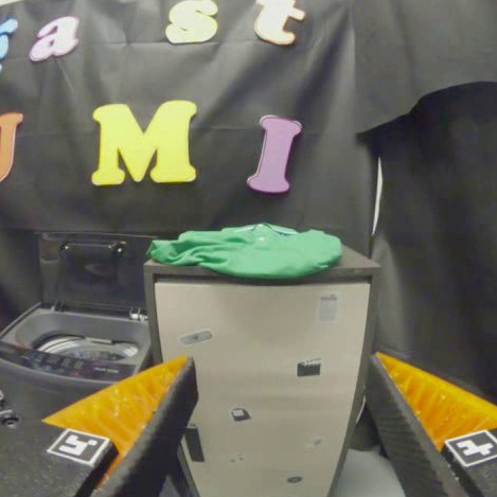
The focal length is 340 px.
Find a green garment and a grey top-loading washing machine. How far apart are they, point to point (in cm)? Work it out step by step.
Green garment: at (249, 251), depth: about 56.8 cm
Grey top-loading washing machine: at (67, 361), depth: about 53.0 cm
Difference across the image: about 46.7 cm
Depth difference = 56.8 - 53.0 = 3.8 cm
Total distance = sqrt(difference across the image^2 + depth difference^2) = sqrt(46.7^2 + 3.8^2) = 46.9 cm
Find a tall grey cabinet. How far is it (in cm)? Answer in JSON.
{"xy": [263, 393], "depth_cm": 55.4}
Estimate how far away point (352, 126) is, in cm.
114.3
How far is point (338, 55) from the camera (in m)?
1.130
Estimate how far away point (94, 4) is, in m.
0.888
